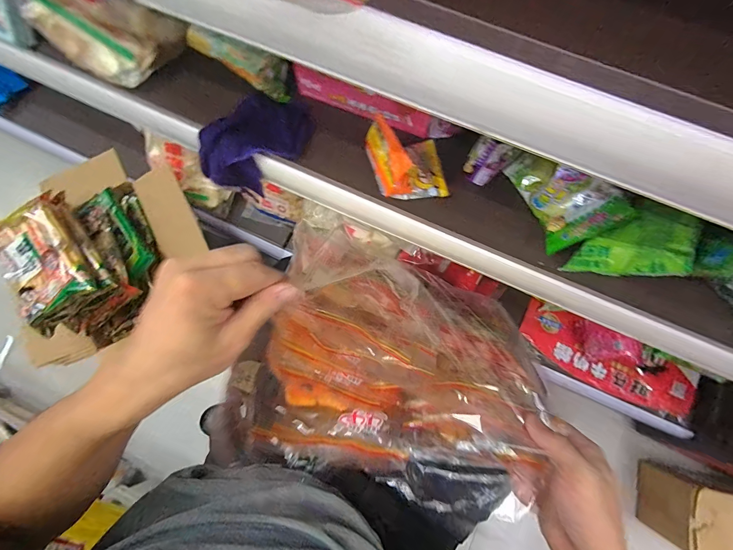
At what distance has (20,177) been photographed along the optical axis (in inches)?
38.83

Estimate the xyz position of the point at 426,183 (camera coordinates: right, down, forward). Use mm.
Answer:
(76, -117, 427)

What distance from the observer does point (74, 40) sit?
1.428ft

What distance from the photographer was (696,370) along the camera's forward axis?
25.61 inches

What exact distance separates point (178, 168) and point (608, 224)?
72.0cm

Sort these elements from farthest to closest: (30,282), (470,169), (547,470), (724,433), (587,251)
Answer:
(724,433) → (30,282) → (470,169) → (587,251) → (547,470)

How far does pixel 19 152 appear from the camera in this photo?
94.0 centimetres

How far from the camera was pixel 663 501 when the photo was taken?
72.1 cm

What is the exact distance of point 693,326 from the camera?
0.406 m

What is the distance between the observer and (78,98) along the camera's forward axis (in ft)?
3.080

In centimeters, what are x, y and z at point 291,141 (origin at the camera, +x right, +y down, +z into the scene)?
(-11.0, -19.5, 48.9)

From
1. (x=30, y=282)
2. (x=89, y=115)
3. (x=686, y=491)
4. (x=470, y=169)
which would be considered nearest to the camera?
(x=470, y=169)

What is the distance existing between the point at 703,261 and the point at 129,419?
1.633 ft

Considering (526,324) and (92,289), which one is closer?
(92,289)

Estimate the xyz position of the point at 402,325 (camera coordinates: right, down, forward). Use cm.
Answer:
(3.5, 4.9, 32.5)

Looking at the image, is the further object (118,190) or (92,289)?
(118,190)

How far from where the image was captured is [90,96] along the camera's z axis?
96.4cm

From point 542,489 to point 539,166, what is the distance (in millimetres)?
355

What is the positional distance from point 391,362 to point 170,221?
587mm

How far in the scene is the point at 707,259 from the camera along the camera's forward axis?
31.4 centimetres

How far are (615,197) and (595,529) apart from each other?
0.325 m

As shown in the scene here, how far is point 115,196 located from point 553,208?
28.99 inches

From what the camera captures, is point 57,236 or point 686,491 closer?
point 57,236
